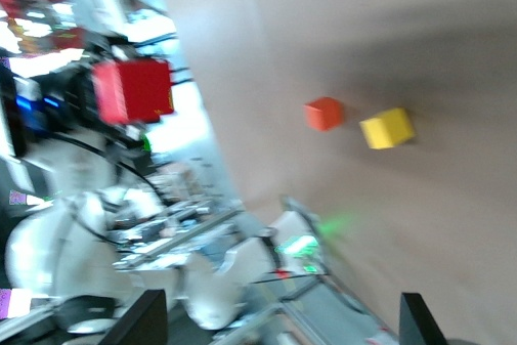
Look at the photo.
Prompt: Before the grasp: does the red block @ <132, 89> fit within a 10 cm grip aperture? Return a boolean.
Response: True

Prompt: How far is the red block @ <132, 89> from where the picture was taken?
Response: 28.3 cm

